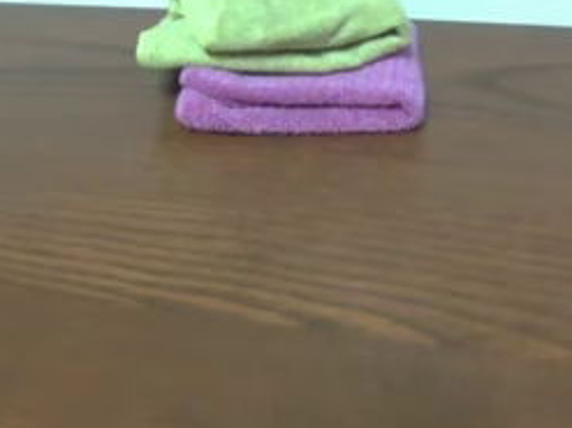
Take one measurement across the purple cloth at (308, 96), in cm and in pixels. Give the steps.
Physical span: about 14.8 cm
Edge pixels: (176, 113), (422, 83)
Apparent span = sqrt((422 - 176)^2 + (113 - 83)^2) = 248 px
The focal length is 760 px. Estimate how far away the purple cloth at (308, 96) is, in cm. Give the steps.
Depth = focal length * physical span / apparent span = 760 * 14.8 / 248 = 45.4 cm
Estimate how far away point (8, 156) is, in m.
0.461
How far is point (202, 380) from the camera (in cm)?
31.2
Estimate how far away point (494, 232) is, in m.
0.376
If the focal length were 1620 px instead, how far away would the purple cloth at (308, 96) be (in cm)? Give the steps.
Depth = focal length * physical span / apparent span = 1620 * 14.8 / 248 = 96.7 cm
